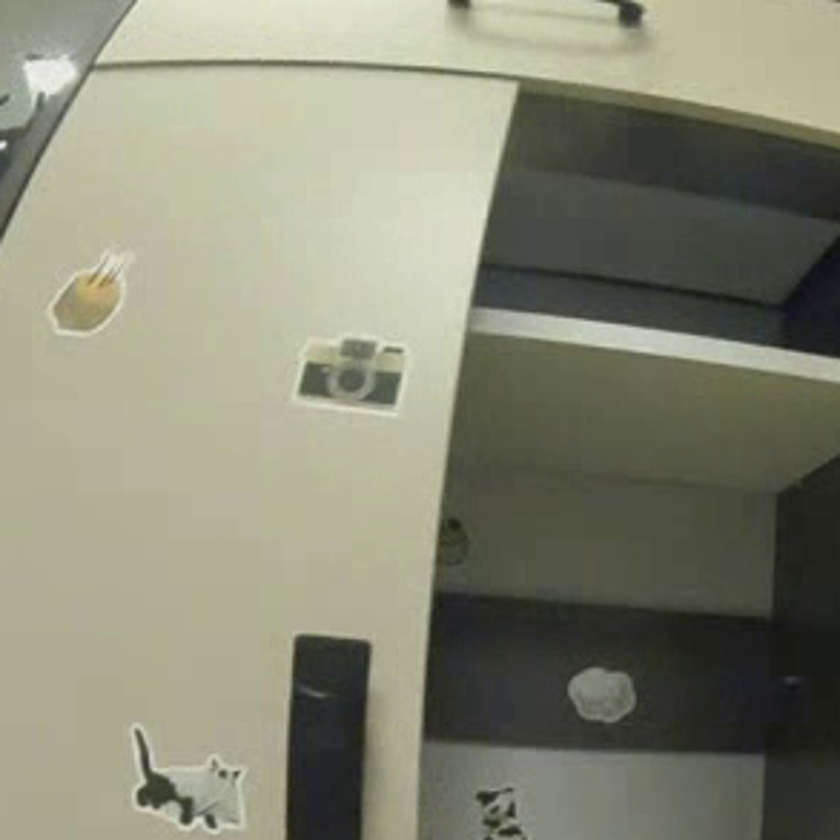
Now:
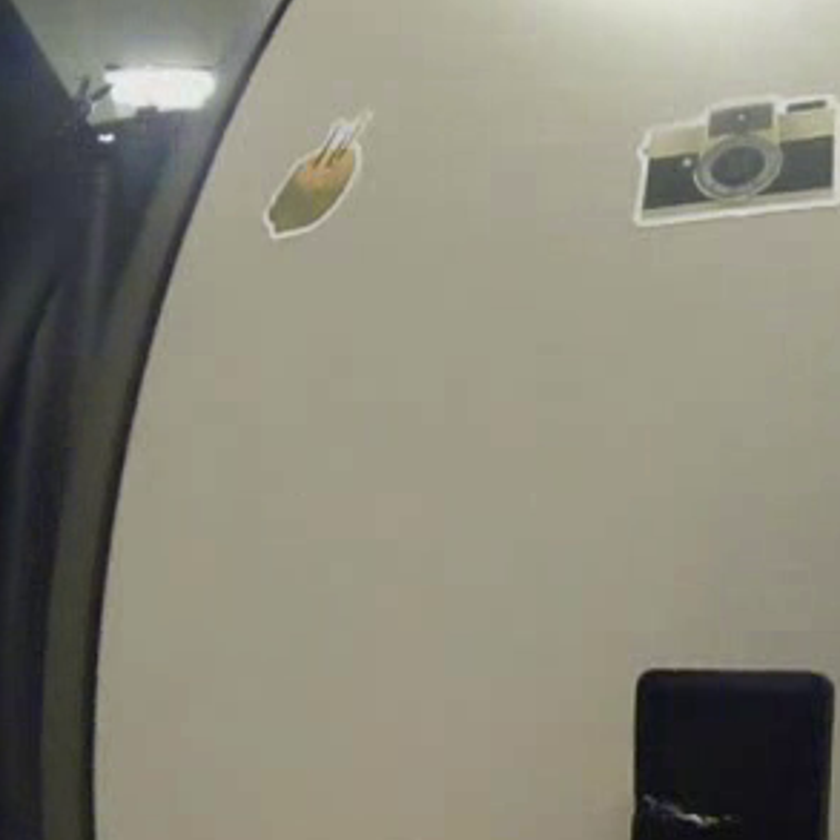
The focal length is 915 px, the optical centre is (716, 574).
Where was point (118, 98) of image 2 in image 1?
[19, 102]
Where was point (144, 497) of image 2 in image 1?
out of view
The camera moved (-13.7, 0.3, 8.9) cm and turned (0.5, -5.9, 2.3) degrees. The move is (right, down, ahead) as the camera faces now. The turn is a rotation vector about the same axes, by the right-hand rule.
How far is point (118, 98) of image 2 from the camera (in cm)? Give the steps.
In image 1: (19, 102)
Lens distortion: too large to triangulate
Depth ≈ 77.8 cm
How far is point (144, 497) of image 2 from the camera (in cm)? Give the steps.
In image 1: out of view, so can't triangulate
Depth ≈ 24.1 cm
